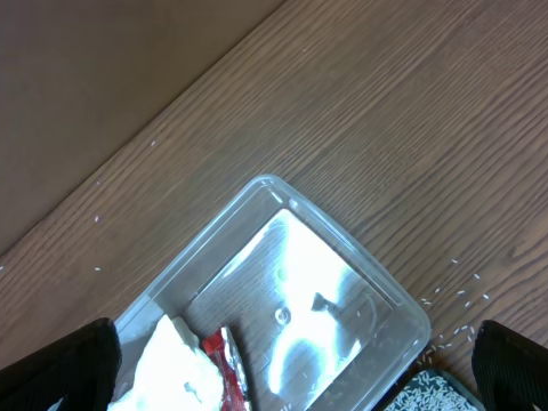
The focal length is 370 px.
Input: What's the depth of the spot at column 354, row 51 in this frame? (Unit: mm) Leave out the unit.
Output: 410
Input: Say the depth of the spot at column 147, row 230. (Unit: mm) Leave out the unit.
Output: 424
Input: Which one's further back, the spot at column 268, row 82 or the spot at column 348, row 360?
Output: spot at column 268, row 82
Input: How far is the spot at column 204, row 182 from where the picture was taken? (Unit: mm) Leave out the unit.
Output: 419
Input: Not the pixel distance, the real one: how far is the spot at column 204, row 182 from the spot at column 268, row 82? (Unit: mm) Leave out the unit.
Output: 135
